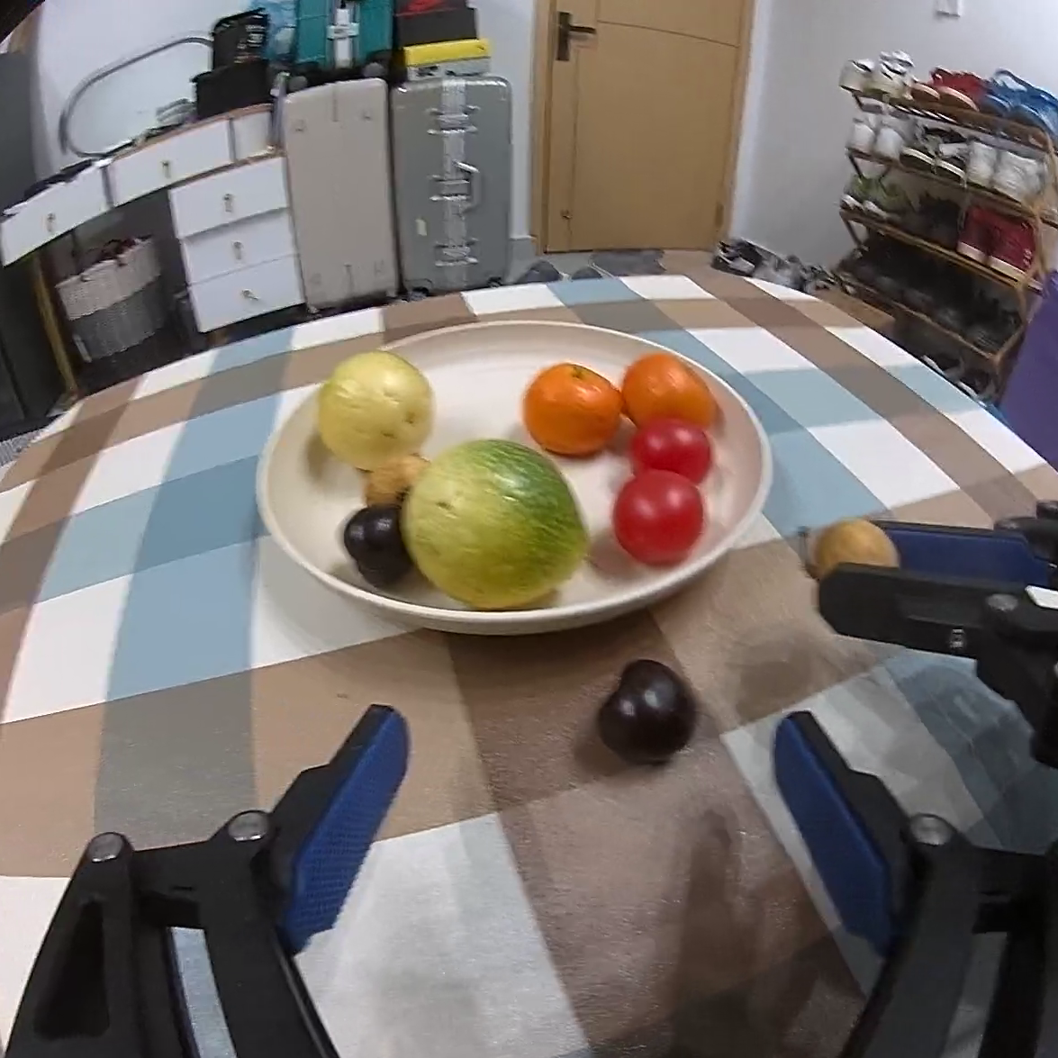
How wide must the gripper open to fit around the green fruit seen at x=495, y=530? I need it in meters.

0.050

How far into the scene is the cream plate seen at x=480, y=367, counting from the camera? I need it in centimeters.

27.6

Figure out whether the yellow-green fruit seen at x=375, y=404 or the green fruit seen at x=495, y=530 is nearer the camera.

green fruit

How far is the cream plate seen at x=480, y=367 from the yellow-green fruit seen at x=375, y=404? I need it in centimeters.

9.1

